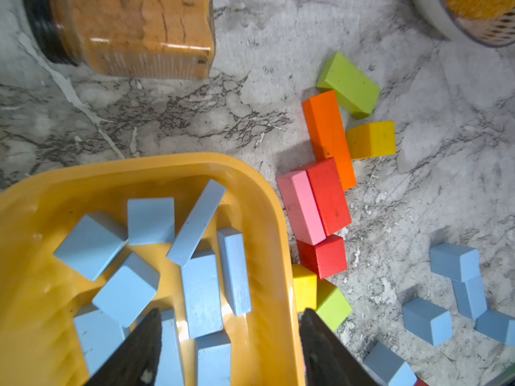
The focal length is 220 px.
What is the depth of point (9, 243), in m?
0.111
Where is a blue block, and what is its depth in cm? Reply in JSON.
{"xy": [95, 240], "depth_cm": 13.5}
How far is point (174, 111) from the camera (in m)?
0.174
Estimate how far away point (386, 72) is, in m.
0.229
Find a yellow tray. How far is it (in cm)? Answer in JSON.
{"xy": [22, 294], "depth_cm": 12.1}
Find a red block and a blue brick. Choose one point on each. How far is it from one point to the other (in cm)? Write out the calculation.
Red block: pixel (323, 258), depth ≈ 18.5 cm
Blue brick: pixel (200, 278), depth ≈ 16.8 cm
Difference across the image ≈ 10.3 cm
Depth difference = 18.5 - 16.8 = 1.7 cm
Total distance = sqrt(difference across the image^2 + depth difference^2) = sqrt(10.3^2 + 1.7^2) = 10.4 cm
